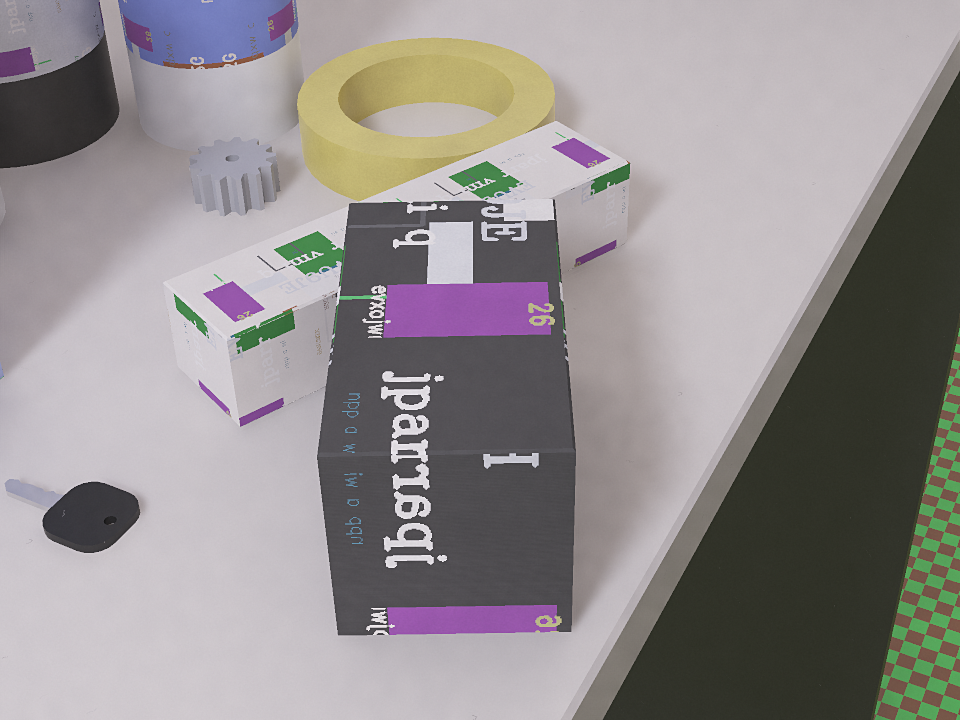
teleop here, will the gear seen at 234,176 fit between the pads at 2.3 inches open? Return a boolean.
true
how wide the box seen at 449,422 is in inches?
approximately 3 inches
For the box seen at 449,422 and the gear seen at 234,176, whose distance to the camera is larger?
the gear
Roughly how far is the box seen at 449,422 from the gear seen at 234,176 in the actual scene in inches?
approximately 10 inches
